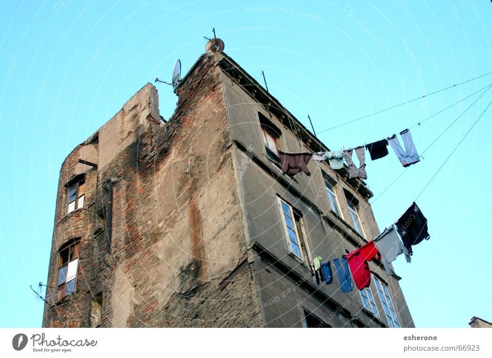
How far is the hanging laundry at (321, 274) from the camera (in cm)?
1521.1
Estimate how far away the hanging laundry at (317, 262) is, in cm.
1528.1
